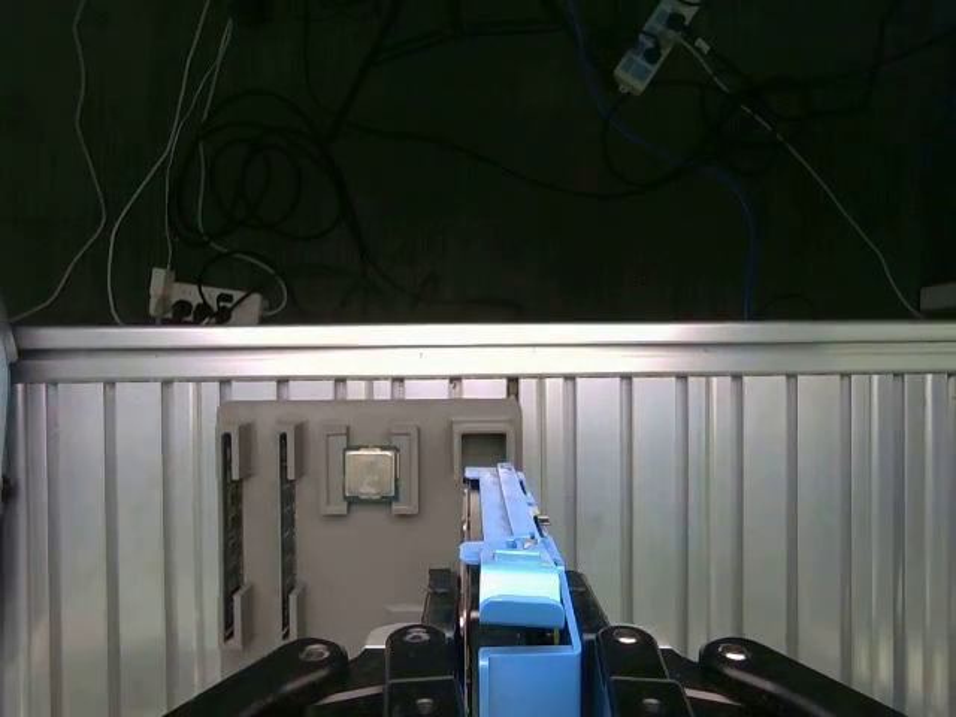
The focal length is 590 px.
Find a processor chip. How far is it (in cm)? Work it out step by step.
Position in the image: (369, 475)
Opposite edges: (344, 473), (396, 473)
Span in pixels = 396 − 344 = 52 px
True span ≈ 3.4 cm
Distance = focal length × true span ÷ span in pixels = 590 × 3.4 ÷ 52 = 38.6 cm
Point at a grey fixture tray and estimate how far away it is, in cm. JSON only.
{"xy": [374, 560], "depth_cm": 39.7}
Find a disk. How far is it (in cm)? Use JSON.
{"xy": [505, 514], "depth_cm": 18.0}
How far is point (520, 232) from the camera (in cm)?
122.1
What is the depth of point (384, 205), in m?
1.213
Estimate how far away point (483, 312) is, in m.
1.222
